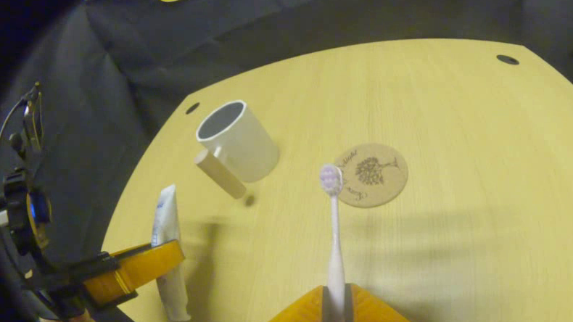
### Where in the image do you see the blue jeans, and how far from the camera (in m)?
The camera can't see the blue jeans from here.

### Can the camera see the cup right now? Reply YES or NO.
YES

### What distance is the point at (182, 253) from the camera at? Roughly is fine.
Looks like 0.19 m.

### In terms of depth, which comes first from the camera: the point at (426, 27) or the point at (433, 70)?
It looks like the point at (433, 70) is nearer.

